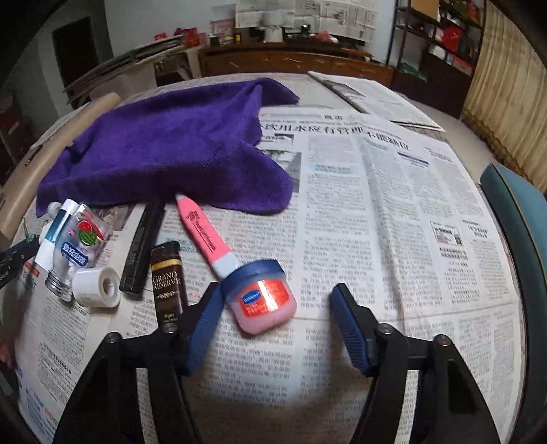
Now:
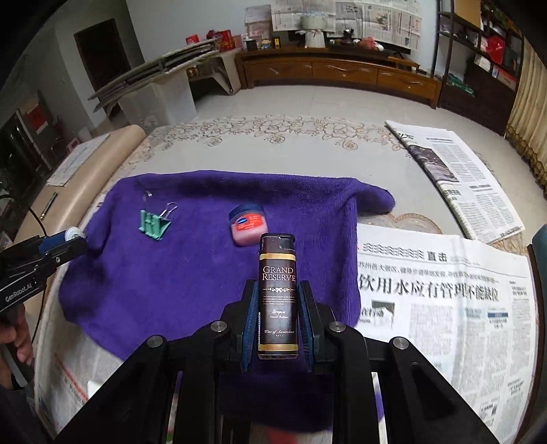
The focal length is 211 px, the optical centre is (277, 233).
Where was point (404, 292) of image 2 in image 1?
[302, 130]
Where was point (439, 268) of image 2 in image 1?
[335, 121]
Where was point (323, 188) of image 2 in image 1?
[242, 85]
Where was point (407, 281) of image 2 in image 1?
[305, 126]
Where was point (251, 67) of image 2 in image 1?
[212, 61]
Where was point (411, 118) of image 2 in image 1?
hidden
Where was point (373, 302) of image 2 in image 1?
[276, 134]
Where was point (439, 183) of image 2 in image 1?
[343, 93]
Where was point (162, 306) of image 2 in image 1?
[123, 160]
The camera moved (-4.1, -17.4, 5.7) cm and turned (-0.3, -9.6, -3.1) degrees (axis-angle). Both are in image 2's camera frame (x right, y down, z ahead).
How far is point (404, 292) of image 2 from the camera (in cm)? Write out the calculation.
In image 1: (302, 130)
Lens distortion: too large to triangulate
Depth ≈ 16.0 cm
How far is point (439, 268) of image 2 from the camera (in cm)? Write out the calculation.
In image 1: (335, 121)
Lens distortion: too large to triangulate
Depth ≈ 16.2 cm
